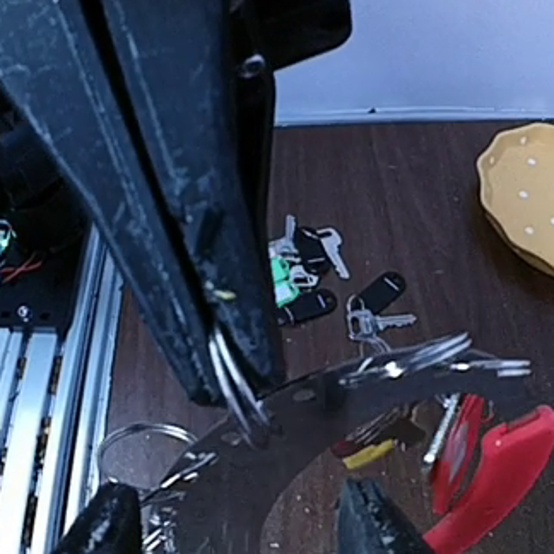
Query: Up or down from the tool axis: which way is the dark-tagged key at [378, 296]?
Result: down
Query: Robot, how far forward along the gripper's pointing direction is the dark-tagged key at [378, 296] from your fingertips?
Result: about 12.1 in
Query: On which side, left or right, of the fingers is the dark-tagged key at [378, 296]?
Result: right
